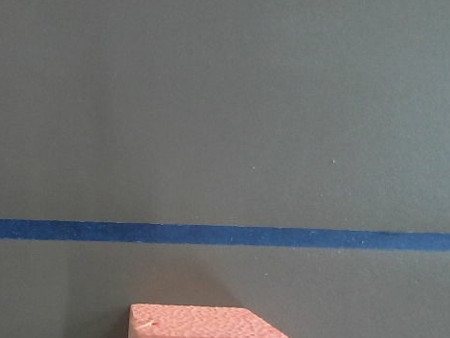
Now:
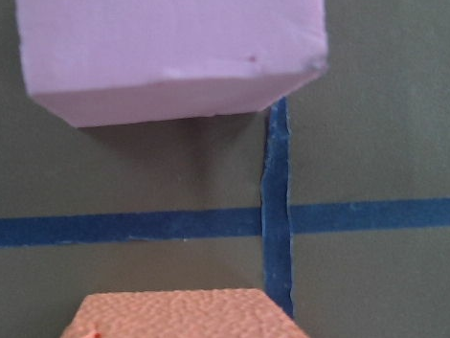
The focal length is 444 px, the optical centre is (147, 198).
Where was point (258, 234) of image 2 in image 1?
out of view
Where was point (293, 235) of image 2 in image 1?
out of view
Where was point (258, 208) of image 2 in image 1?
out of view
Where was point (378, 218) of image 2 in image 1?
out of view
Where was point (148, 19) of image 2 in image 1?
out of view
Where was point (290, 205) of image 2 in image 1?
out of view
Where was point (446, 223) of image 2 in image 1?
out of view
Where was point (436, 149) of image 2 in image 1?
out of view
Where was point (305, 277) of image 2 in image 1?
out of view
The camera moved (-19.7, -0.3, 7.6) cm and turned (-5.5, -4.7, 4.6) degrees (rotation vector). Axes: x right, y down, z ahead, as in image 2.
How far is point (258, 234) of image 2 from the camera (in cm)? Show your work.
Match in image 1: out of view, so can't triangulate
Estimated depth ~ 15.1 cm
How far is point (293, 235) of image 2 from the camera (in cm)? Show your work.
Match in image 1: out of view, so can't triangulate
Estimated depth ~ 15.1 cm
